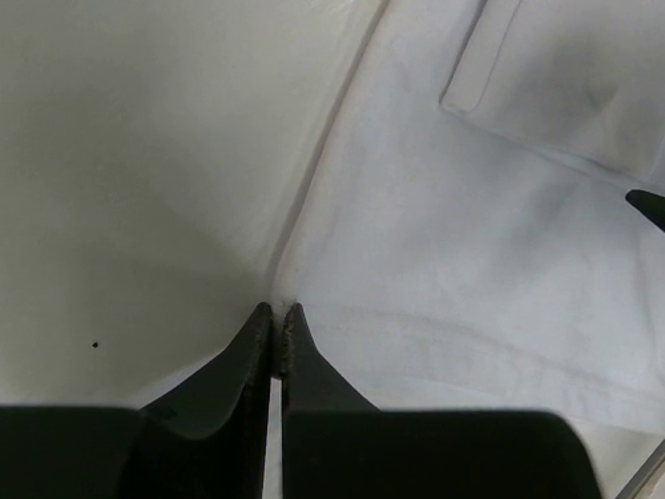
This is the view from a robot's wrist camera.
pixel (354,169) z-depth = 148 mm.
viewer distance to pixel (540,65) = 175 mm.
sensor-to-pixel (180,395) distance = 82 mm.
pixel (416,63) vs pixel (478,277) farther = Pixel (478,277).
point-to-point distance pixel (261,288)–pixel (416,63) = 77 mm.
